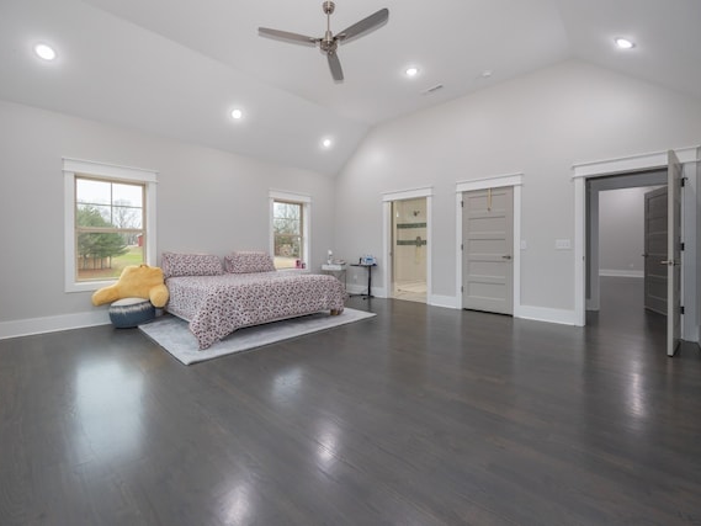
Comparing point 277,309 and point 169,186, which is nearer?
point 277,309

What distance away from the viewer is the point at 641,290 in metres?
8.29

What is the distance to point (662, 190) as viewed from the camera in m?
5.57

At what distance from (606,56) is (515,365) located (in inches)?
151

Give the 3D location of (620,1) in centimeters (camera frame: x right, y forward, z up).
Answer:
(235, 297, 228)

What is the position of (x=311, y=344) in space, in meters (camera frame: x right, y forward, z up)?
(-0.46, 3.70, -0.92)

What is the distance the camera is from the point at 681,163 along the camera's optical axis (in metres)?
3.92

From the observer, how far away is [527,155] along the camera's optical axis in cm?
504

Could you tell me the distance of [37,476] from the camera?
4.97 feet

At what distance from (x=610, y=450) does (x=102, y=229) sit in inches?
229

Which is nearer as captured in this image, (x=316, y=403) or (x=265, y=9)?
(x=316, y=403)

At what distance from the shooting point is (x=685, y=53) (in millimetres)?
3239

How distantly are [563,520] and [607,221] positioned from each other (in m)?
13.1

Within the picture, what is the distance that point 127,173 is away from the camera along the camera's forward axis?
15.2 ft

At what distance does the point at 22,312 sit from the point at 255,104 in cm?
423

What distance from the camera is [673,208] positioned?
11.1 feet

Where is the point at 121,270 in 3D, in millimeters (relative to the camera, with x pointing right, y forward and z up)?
(-3407, 4719, -112)

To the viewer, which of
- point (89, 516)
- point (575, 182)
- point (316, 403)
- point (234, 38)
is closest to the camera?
point (89, 516)

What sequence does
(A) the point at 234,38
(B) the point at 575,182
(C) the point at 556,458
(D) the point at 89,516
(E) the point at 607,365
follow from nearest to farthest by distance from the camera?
(D) the point at 89,516, (C) the point at 556,458, (E) the point at 607,365, (A) the point at 234,38, (B) the point at 575,182

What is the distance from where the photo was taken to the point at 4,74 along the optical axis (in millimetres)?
3482

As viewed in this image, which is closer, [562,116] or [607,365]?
[607,365]

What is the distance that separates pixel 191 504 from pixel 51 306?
4.14m

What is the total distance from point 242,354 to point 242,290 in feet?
2.65
